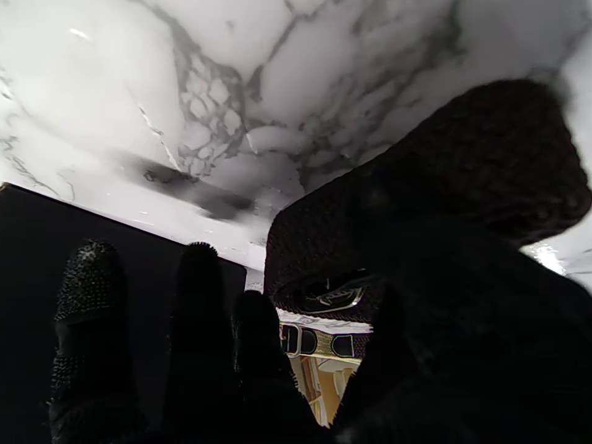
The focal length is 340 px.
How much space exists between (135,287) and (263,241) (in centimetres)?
7.2

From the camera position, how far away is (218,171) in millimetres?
127

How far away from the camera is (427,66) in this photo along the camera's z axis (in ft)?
0.270

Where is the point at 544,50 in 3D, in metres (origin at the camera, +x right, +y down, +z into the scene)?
(0.055, -0.038, 0.077)

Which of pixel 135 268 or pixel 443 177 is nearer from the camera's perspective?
pixel 443 177

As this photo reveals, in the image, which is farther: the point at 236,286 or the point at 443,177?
the point at 236,286

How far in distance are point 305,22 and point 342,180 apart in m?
0.051

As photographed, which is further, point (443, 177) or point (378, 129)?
point (378, 129)

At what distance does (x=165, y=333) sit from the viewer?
178 millimetres

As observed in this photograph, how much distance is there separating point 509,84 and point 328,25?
0.141ft

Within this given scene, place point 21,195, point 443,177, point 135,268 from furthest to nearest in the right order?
point 135,268, point 21,195, point 443,177

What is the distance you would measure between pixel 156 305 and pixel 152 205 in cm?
5.8

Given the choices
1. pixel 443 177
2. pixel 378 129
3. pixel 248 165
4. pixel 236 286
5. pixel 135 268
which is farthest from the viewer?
pixel 236 286

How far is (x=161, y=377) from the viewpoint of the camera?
0.170 m

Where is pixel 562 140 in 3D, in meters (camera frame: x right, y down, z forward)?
(0.059, -0.018, 0.078)

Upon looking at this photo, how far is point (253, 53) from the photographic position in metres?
0.081

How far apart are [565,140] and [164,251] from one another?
7.01 inches

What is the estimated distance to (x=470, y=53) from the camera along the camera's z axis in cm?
7.8

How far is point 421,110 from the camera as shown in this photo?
93 millimetres

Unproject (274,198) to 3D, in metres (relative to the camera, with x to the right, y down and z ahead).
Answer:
(-0.010, -0.010, 0.144)

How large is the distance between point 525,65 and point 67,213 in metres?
0.184

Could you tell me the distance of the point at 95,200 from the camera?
0.511ft

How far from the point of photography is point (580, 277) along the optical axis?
0.673ft
